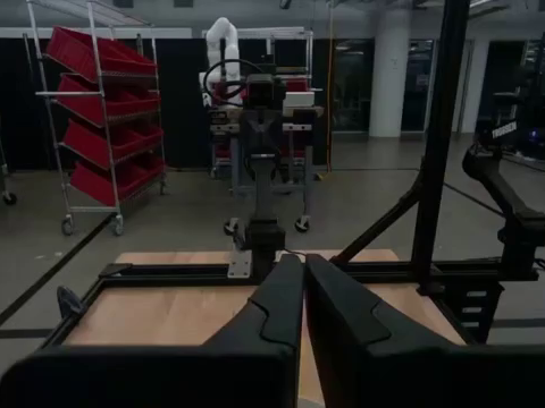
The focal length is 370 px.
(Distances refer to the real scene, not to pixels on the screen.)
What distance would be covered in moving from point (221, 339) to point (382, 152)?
5.76m

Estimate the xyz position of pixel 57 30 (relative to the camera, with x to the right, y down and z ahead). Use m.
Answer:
(-1.503, -1.217, 2.557)

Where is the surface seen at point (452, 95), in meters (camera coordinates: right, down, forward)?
(0.345, -0.208, 0.703)

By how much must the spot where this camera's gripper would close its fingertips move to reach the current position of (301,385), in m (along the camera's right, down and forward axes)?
(0.035, 0.263, 0.456)

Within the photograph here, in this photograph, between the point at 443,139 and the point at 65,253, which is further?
the point at 65,253

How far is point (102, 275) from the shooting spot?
85.2cm

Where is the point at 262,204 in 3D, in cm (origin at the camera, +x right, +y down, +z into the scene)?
(-2.2, 0.2, 83.6)

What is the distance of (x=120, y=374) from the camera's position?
0.114 ft

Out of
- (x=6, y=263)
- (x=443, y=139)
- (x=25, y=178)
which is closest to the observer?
(x=443, y=139)

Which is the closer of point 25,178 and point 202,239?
point 202,239

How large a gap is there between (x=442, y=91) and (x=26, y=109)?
4.92 metres

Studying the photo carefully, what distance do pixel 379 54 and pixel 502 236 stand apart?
5.11m

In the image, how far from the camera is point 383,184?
4.45 meters

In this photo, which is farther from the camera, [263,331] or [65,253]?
[65,253]

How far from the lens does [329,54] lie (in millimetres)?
5169

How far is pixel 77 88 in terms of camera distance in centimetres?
264.9

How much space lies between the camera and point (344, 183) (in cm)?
451.0

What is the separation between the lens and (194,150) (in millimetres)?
4867

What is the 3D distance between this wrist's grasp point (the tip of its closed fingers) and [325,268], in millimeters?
16

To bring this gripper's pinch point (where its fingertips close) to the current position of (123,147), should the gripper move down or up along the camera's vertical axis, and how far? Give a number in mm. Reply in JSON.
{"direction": "up", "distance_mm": 485}

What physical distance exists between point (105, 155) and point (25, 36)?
2474 mm

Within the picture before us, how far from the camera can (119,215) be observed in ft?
9.97

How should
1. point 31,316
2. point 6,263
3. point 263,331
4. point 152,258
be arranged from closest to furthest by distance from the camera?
point 263,331
point 152,258
point 31,316
point 6,263

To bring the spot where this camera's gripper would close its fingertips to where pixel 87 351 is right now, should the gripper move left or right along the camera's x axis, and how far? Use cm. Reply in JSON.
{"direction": "left", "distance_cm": 2.8}

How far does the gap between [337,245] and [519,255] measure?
1.99 metres

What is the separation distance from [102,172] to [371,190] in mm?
2780

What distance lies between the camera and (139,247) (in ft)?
9.11
